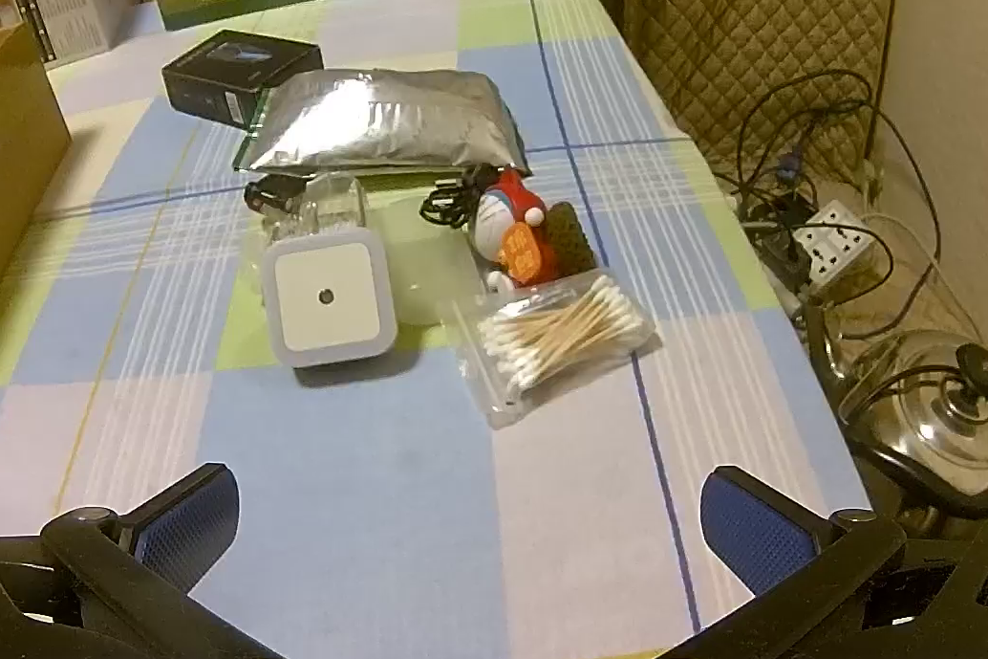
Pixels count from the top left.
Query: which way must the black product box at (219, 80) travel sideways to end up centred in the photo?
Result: right
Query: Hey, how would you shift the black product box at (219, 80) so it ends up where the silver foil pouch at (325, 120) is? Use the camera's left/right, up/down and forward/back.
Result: 10.6 cm right, 5.7 cm down, 7.3 cm back
